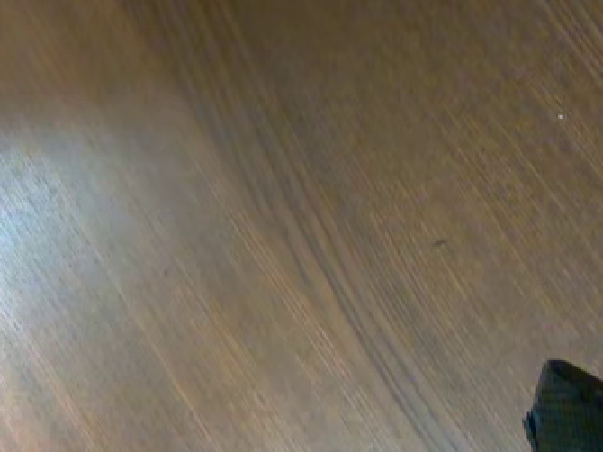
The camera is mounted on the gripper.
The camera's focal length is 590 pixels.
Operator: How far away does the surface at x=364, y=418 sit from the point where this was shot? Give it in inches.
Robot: 12.6 inches
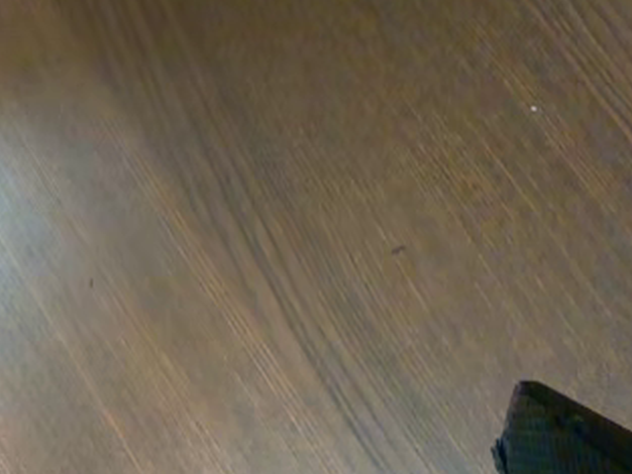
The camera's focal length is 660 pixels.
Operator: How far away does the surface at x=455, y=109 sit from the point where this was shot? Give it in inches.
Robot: 11.6 inches
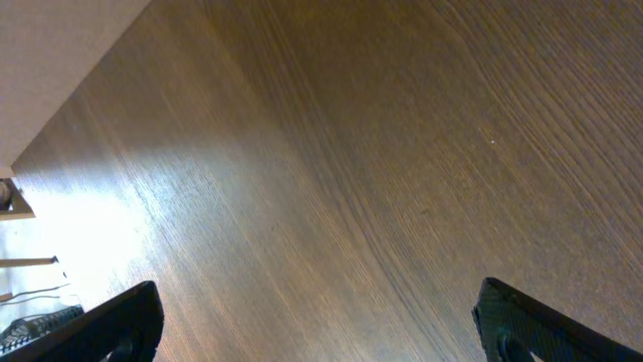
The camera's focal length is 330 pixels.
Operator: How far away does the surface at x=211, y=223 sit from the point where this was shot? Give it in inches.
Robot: 14.4 inches
